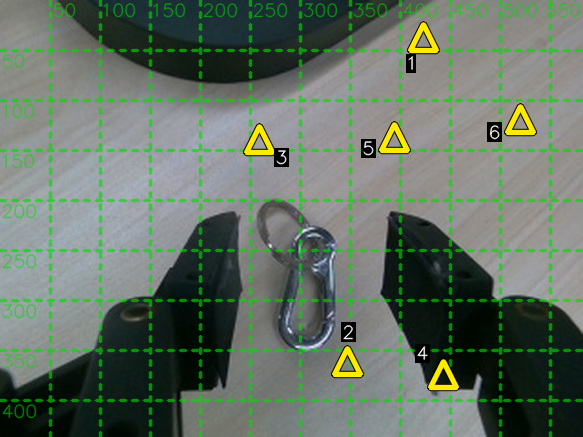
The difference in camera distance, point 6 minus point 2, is 3.5 centimeters.
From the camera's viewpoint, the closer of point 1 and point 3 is point 3.
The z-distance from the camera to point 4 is 7.9 centimeters.
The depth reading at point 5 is 18.0 centimeters.
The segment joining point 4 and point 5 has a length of 12.2 centimeters.
